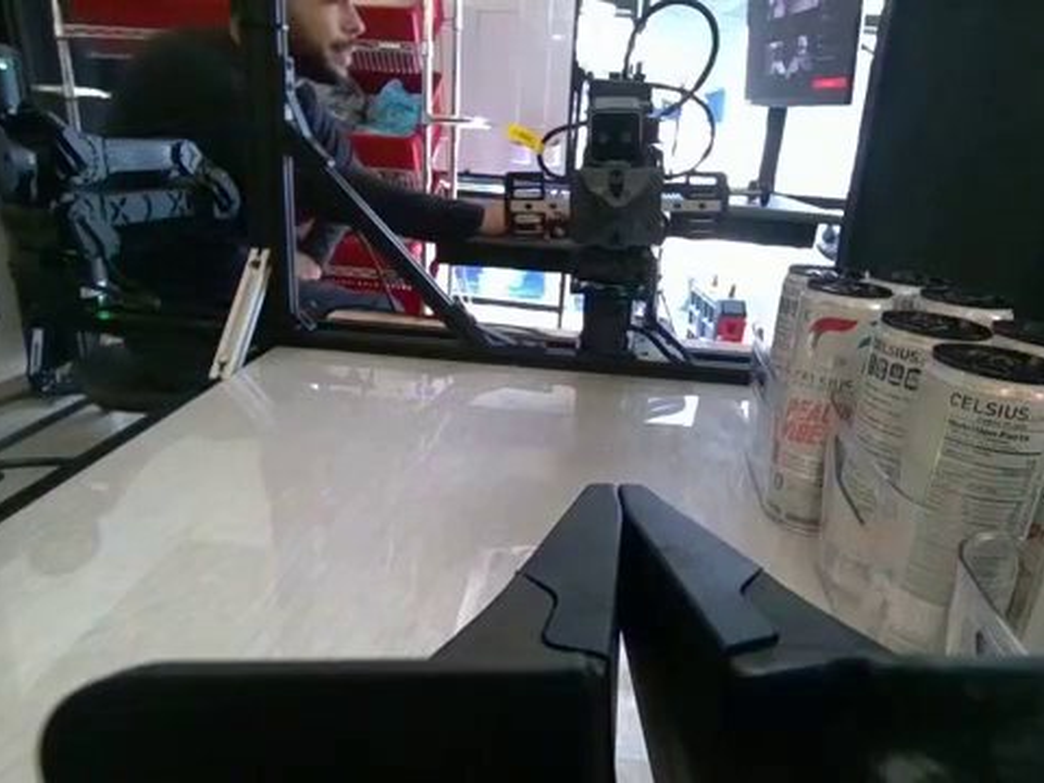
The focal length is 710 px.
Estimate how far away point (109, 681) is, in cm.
3.5
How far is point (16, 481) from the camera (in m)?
0.490
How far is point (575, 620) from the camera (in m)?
0.064
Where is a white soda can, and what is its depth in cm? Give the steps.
Position in the image: (986, 423)
Endpoints: (900, 481), (1029, 521)
Size in pixels = √((1029 - 900)² + (521 - 481)²) = 135 px
True size ≈ 5.3 cm
Distance = focal length · true size / size in pixels = 710 · 5.3 / 135 = 27.9 cm
